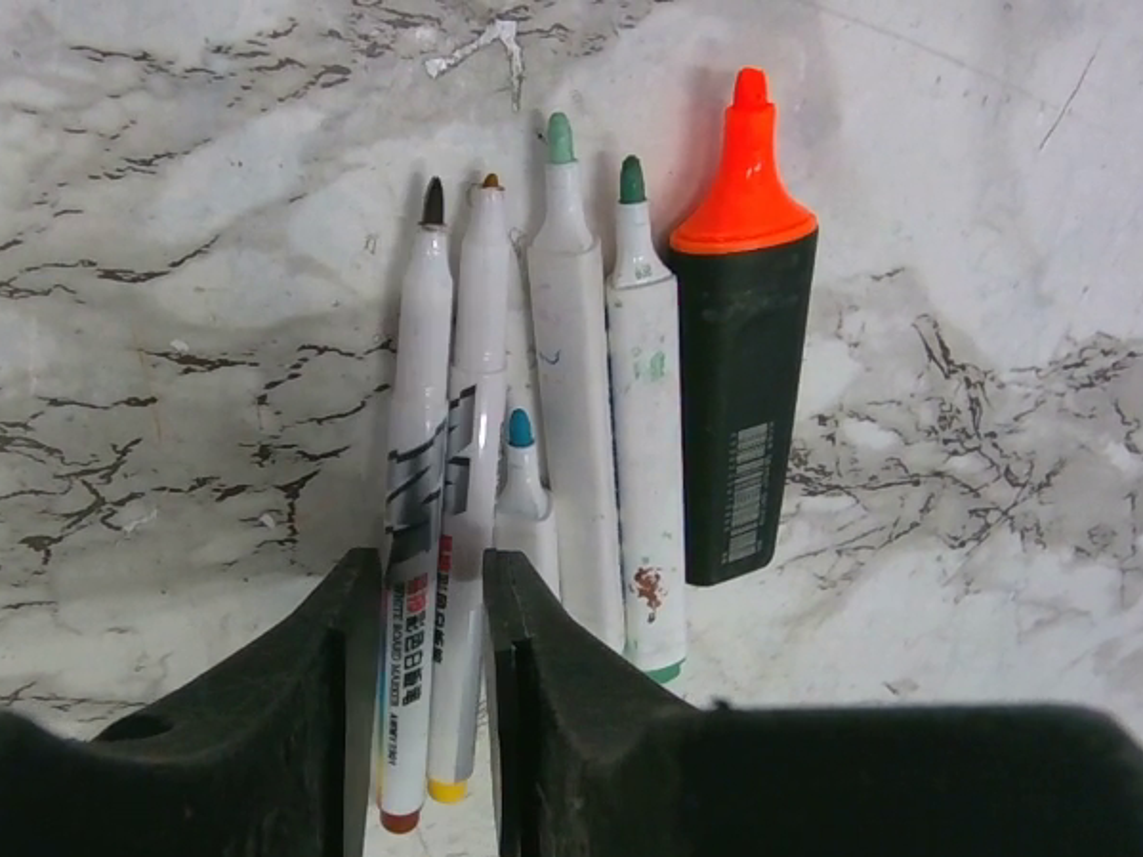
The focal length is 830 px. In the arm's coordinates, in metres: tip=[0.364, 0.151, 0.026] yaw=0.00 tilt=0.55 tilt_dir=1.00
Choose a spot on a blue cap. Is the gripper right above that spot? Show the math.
Blue cap: at (519, 434)
Spot straight below the gripper: (433, 561)
Gap right in the picture ~ 0.017 m
Gap up in the picture ~ 0.022 m
Picture right, in the arm's axes = (cos(yaw), sin(yaw)) = (cos(0.00), sin(0.00)) = (1.000, 0.000)
Picture up, in the arm's axes = (-sin(yaw), cos(yaw)) = (0.000, 1.000)
Move = gap right * picture right + gap up * picture up = 0.017 * (1.000, 0.000) + 0.022 * (0.000, 1.000) = (0.017, 0.022) m
New position = tip + move = (0.364, 0.151) + (0.017, 0.022) = (0.381, 0.173) m
Length of the move = sqrt(0.017**2 + 0.022**2) = 0.028 m
Lined up (within 0.02 m)? 0.028 >= 0.02, so no
